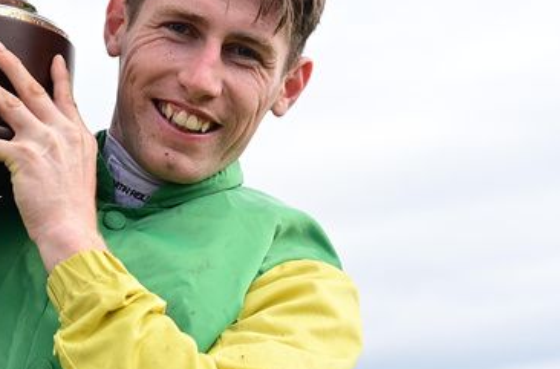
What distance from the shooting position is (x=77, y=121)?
10.6 feet

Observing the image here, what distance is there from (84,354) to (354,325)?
0.57m

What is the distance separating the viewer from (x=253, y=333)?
318 centimetres

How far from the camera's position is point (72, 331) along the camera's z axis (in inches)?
117

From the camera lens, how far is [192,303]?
10.6 feet

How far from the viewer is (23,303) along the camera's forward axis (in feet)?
11.0

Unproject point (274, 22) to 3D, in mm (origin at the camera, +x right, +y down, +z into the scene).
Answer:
(-9, -291, 3341)

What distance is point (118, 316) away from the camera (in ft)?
9.71

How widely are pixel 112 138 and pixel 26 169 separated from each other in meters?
0.40

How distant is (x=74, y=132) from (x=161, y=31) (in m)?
0.27

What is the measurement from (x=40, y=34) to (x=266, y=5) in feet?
1.35

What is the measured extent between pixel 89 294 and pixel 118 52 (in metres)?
0.70

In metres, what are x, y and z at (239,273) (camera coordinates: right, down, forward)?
(-0.07, 0.16, 3.30)

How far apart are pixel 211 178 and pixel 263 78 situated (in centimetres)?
21

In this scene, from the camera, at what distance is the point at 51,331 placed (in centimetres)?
327

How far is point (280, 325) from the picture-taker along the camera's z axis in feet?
10.5

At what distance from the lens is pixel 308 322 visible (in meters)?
3.23

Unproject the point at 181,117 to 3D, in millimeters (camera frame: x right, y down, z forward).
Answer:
(-176, -120, 3324)
